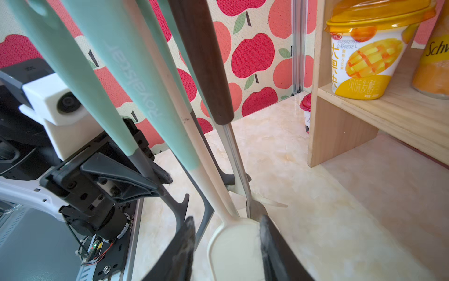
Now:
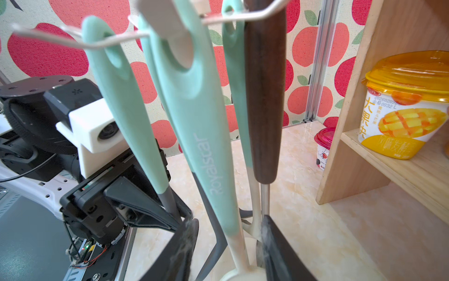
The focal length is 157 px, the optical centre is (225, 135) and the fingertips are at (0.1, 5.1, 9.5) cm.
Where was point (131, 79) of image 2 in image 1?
[62, 28]
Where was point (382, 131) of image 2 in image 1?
[350, 75]
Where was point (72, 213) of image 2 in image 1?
[54, 192]
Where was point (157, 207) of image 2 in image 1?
[134, 173]
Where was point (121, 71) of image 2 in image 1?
[48, 19]
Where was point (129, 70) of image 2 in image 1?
[57, 19]
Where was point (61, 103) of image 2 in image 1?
[13, 78]
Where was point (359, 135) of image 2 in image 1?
[332, 85]
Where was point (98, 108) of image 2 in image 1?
[52, 80]
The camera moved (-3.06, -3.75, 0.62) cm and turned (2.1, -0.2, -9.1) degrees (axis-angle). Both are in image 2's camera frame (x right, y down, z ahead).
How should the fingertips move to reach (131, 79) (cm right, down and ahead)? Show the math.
In image 1: (62, 28)
Lens distortion: small
Without the rotation = (62, 28) rotated by (-2.1, 0.2, 9.1) degrees = (85, 13)
Disparity in y = 13 - 79 = -66 px
Pixels from centre = 13 - 135 = -122 px
Depth = (focal length * move down - pixels from centre * move ahead) / disparity = (157 * (-3.75) - (-122) * 0.62) / (-66) = (-588.75 - (-75.64)) / (-66) = -513.11 / (-66) = 7.8 cm
Right of the camera ≈ -4.7 cm
Down from the camera ≈ -2.6 cm
From the fingertips = (right, down, depth) - fingertips = (-4.7, -2.6, 7.8) - (0.1, 5.1, 9.5) = (-4.8, -7.7, -1.7) cm
Is that point where the fingertips would close? no
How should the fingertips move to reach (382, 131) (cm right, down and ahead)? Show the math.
In image 1: (350, 75)
Lens distortion: small, but non-square pixels can throw off triangulation
Depth by eye ≈ 21.6 cm
Right of the camera ≈ 21.6 cm
Down from the camera ≈ -0.4 cm
From the fingertips = (right, down, depth) - fingertips = (21.6, -0.4, 21.6) - (0.1, 5.1, 9.5) = (21.5, -5.5, 12.1) cm
Is that point where the fingertips would close? no
